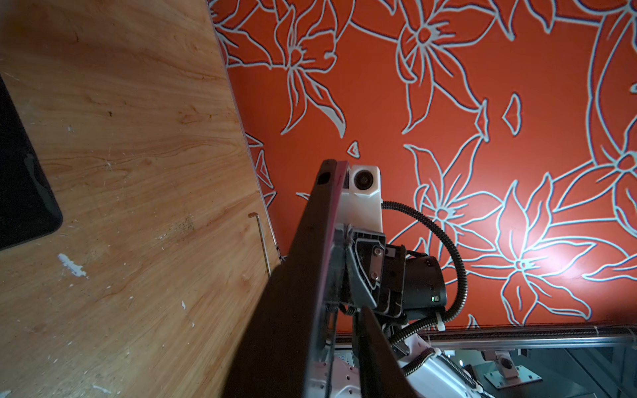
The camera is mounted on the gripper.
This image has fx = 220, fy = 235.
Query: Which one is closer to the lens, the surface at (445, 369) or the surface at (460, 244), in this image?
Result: the surface at (445, 369)
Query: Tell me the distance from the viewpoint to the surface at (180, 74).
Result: 37.8 centimetres
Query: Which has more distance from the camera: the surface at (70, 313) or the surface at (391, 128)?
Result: the surface at (391, 128)
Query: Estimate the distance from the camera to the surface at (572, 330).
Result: 61.1 centimetres
